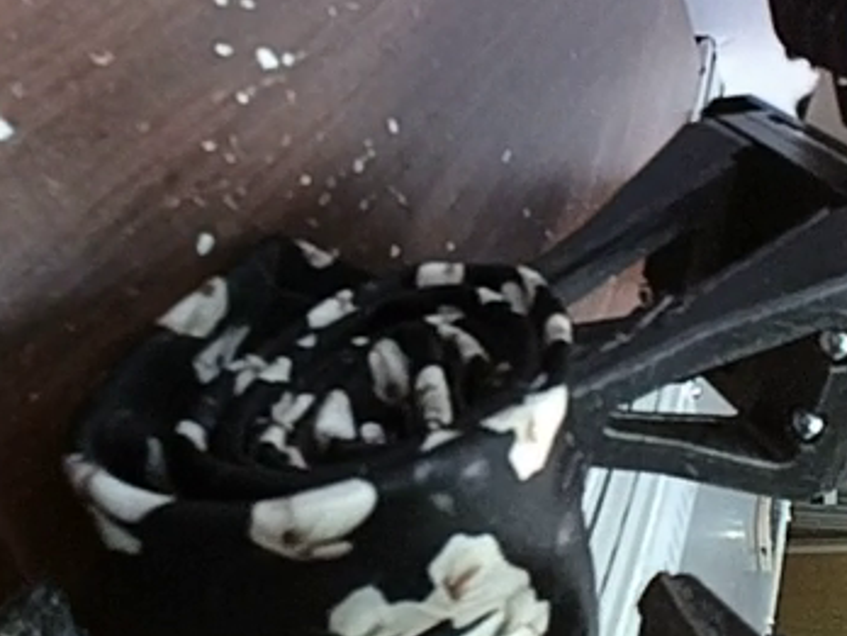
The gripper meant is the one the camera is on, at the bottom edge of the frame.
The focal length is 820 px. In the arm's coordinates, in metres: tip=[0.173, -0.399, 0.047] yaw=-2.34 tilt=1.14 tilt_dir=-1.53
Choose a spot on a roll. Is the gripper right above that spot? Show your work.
Roll: at (334, 486)
Spot straight below the gripper: (364, 622)
Gap right in the image ≈ -0.019 m
Gap up in the image ≈ 0.019 m
Image right, in the arm's axes = (cos(yaw), sin(yaw)) = (cos(-2.34), sin(-2.34)) = (-0.696, -0.718)
Image up, in the arm's axes = (-sin(yaw), cos(yaw)) = (0.718, -0.696)
Move = gap right · image right + gap up · image up = -0.019 · (-0.696, -0.718) + 0.019 · (0.718, -0.696) = (0.027, 0.000) m
New position = tip + move = (0.173, -0.399) + (0.027, 0.000) = (0.200, -0.399) m
Distance to move = √(0.027² + 0.000²) = 0.027 m
Lined up (within 0.02 m)? 0.027 ≥ 0.02, so no
